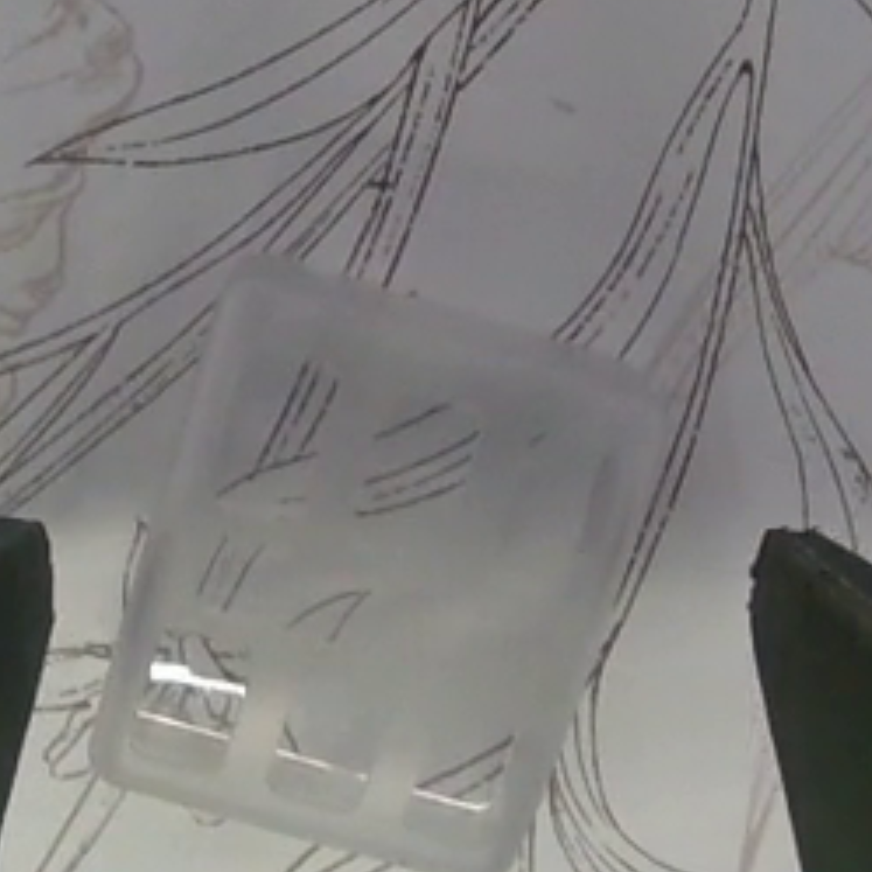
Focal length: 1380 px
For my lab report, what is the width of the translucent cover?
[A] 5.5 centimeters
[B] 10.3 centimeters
[A] 5.5 centimeters
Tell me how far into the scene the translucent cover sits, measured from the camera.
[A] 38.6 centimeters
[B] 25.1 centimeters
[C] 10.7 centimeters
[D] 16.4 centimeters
[D] 16.4 centimeters
